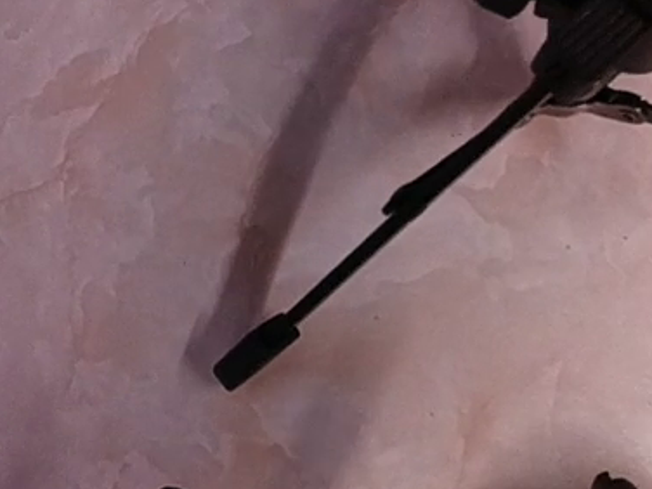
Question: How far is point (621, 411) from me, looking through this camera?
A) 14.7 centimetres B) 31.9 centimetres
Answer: A

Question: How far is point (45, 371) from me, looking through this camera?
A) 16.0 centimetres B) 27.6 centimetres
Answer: A

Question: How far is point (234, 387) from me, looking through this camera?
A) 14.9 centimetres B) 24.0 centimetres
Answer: A

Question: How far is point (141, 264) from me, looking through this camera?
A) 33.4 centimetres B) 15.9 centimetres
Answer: B

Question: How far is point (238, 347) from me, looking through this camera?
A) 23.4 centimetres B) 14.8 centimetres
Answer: B

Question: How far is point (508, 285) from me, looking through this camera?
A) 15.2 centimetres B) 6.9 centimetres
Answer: A

